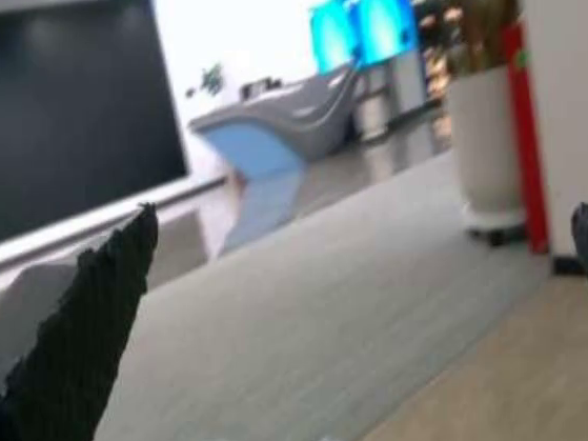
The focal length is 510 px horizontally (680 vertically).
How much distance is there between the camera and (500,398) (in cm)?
99.3

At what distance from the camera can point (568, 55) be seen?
128.4 centimetres

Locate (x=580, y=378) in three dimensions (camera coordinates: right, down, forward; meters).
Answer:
(0.567, 0.235, 0.963)

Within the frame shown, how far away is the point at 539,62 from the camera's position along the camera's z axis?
53.23 inches

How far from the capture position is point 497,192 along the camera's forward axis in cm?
176.4

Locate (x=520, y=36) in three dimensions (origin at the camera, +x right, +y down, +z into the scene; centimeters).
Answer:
(69.7, -42.5, 152.2)

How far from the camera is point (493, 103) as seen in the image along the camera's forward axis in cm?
169.1

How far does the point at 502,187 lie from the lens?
1749mm

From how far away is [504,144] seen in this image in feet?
5.608

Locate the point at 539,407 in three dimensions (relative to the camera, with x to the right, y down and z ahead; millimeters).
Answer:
(465, 267, 928)

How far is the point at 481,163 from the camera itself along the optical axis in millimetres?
1777

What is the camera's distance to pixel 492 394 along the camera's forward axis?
101.5 centimetres
